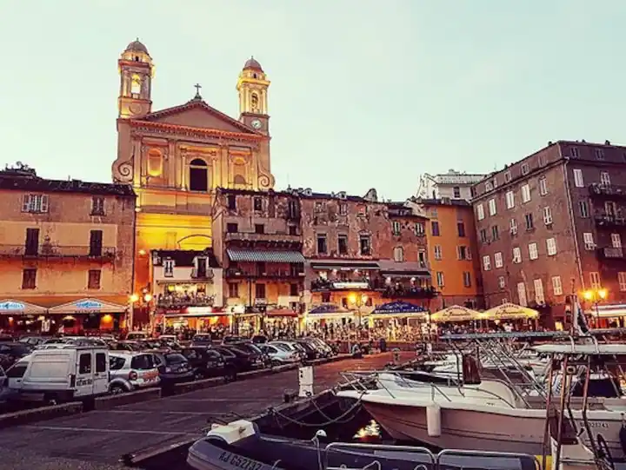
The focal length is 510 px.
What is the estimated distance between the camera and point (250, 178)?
212 feet

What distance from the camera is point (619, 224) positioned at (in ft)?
151

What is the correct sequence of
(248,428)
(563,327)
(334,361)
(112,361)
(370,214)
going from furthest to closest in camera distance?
(370,214)
(563,327)
(334,361)
(112,361)
(248,428)

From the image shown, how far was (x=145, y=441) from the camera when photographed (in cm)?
1067

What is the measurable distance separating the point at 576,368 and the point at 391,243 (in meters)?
49.7

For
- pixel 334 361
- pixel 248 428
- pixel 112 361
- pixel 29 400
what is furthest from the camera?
pixel 334 361

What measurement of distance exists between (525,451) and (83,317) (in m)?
41.0

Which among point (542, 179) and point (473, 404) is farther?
point (542, 179)

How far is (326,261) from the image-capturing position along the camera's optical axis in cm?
5294

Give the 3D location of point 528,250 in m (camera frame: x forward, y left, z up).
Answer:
(50.16, -21.34, -1.55)

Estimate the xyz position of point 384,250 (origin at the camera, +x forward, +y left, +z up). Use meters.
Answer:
(56.34, -7.99, -1.74)

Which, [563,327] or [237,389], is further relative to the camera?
[563,327]

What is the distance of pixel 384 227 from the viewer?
56.9 m

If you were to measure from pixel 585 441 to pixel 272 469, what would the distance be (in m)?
5.60

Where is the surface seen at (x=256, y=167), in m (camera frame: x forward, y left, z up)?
(65.31, 7.24, 8.76)

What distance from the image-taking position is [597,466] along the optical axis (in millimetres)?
6781

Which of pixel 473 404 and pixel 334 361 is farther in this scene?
pixel 334 361

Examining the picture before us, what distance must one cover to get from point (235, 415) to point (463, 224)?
53.9 metres

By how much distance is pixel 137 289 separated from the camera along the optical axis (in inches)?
1935

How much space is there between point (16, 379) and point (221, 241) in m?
34.7

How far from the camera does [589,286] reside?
4388cm

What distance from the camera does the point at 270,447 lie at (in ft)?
26.4

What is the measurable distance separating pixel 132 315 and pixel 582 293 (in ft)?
130
